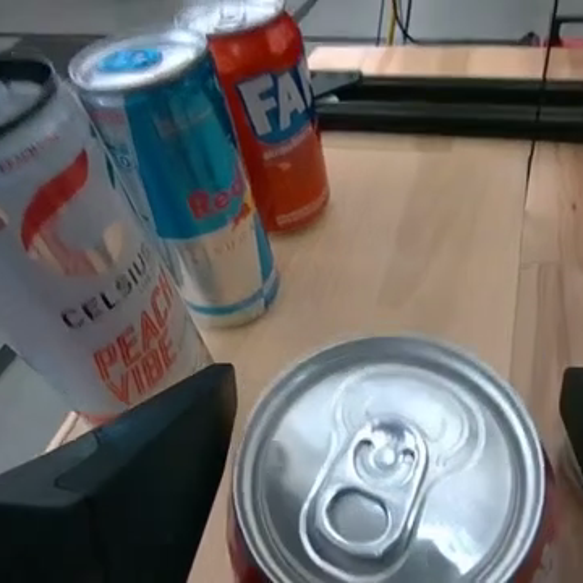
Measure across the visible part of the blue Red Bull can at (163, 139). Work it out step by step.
True size ≈ 13.6 cm
Endpoints: (131, 35), (221, 326)
Size in pixels = √((221 − 131)² + (326 − 35)²) = 305 px
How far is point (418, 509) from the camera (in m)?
0.086
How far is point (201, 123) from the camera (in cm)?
20.1
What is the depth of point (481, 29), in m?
2.612
